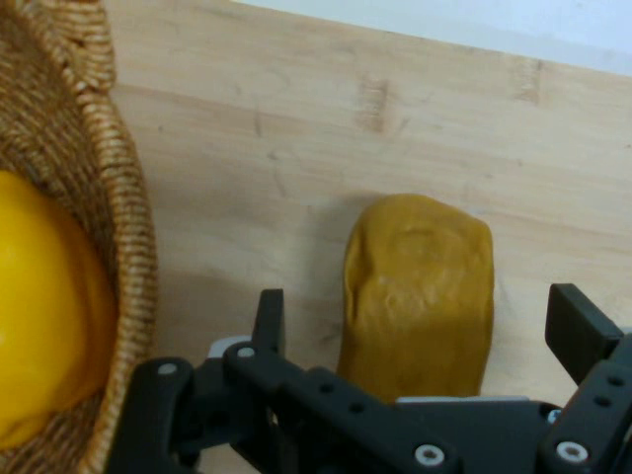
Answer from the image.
Question: Is the basket wall at (123, 246) out past 3 inches from the camera? Return a boolean.
Answer: true

Question: From the camera's point of view, is point (243, 311) or point (364, 406) farther away?
Answer: I'd go with point (243, 311).

Question: Point (12, 441) and point (171, 276): which one is nearer to the camera?
Answer: Pretty sure it's point (12, 441).

Question: Distance between point (243, 311) and the basket wall at (123, 246) please
No need to be exact.
Answer: About 3 inches.

Question: Let me know the depth of point (577, 170). No need to be exact.
Answer: Maybe 10 inches.

